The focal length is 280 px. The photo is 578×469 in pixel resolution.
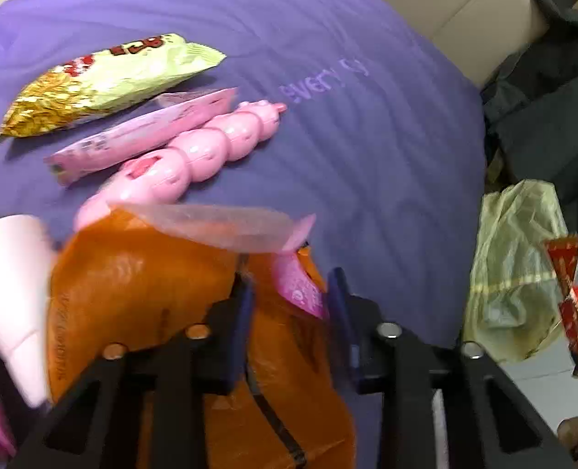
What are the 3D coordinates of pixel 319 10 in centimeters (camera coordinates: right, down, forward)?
(4.3, -31.0, 29.9)

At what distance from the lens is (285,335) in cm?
11.3

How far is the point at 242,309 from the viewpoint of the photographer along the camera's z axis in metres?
0.090

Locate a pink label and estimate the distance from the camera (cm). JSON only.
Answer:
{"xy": [300, 285], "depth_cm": 11.0}

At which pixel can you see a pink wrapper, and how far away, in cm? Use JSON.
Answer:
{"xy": [141, 133], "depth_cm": 12.0}

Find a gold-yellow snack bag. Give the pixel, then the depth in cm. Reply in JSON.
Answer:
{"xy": [109, 84], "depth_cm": 12.3}

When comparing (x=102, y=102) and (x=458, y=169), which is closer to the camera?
(x=102, y=102)

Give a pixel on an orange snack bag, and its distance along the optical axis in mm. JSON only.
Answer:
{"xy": [146, 285], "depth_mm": 99}

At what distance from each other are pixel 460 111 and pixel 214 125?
0.385 m

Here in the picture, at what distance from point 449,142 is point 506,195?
120 mm

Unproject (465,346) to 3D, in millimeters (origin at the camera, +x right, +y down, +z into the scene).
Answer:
(51, 34, 66)

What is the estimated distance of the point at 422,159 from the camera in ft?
0.789

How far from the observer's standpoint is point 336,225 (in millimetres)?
170

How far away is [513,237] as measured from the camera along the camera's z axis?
0.246 m

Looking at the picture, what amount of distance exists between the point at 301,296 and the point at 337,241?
6.5 cm

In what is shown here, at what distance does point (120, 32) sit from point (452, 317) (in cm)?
36.1

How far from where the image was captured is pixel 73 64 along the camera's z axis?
0.112 meters

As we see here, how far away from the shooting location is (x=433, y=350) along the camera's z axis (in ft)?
0.219

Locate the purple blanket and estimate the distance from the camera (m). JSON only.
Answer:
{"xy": [339, 125], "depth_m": 0.209}

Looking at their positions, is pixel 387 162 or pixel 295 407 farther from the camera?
pixel 387 162

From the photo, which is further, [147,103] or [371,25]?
[371,25]

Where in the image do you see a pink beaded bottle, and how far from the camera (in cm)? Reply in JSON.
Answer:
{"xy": [201, 147], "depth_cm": 12.9}

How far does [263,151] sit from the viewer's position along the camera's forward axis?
0.171 m
